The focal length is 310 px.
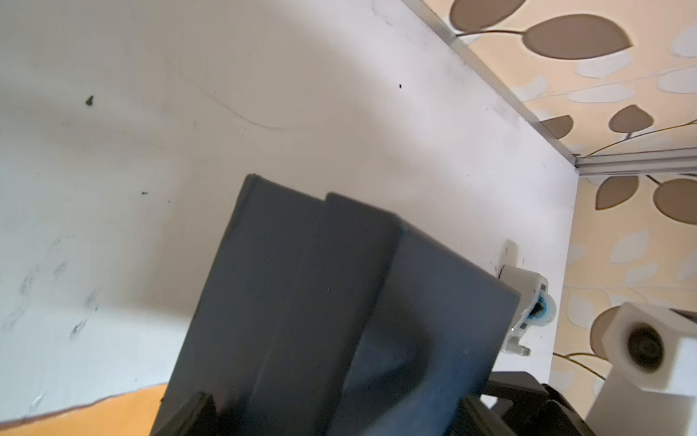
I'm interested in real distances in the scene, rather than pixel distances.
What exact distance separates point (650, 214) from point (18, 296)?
0.909 meters

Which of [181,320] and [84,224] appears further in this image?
[181,320]

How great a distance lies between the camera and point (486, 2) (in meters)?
0.334

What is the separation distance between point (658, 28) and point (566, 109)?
179 mm

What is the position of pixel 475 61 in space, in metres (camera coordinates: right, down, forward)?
(0.164, -0.188, 0.416)

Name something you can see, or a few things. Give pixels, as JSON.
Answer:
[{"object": "gift box", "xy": [328, 321]}]

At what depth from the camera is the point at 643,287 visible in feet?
2.031

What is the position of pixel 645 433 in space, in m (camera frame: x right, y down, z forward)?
(0.164, 0.111, 0.167)

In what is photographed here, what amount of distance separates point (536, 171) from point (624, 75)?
0.509 feet

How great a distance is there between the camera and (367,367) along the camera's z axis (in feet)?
0.259

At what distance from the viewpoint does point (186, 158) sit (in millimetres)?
188

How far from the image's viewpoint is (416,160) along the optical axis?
1.079 ft

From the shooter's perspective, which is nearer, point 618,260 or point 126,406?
point 126,406

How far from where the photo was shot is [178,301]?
7.34 inches

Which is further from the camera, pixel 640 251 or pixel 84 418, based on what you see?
pixel 640 251

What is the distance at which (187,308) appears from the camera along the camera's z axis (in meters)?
0.190

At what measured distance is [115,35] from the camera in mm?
165

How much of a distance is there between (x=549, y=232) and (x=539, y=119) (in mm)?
192
